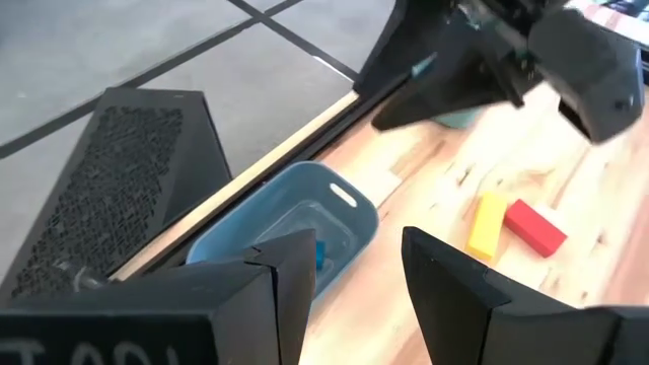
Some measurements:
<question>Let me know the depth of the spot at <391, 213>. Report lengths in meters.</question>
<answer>0.36 meters</answer>
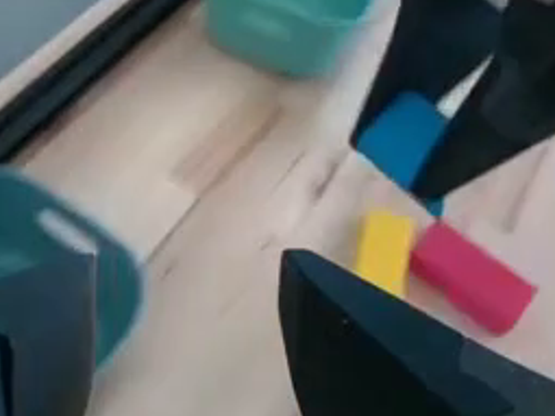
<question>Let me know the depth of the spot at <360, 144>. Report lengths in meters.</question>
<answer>0.26 meters</answer>
